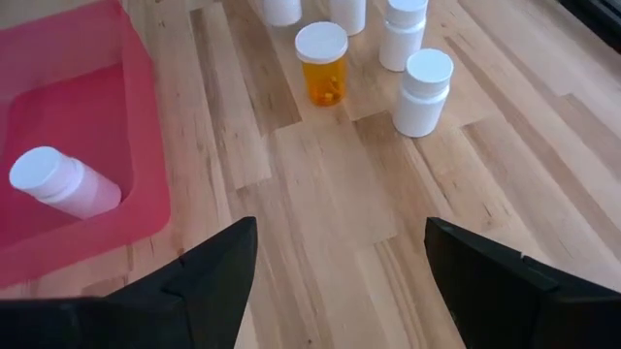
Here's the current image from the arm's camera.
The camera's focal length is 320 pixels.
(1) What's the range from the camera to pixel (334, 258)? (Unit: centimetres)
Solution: 24.7 cm
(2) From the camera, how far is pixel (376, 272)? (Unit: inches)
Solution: 9.4 in
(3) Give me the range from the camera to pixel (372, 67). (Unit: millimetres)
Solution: 334 mm
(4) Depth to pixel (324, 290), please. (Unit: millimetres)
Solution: 236 mm
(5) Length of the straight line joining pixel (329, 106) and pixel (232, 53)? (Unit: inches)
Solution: 5.6 in
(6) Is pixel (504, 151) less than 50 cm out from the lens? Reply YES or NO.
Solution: YES
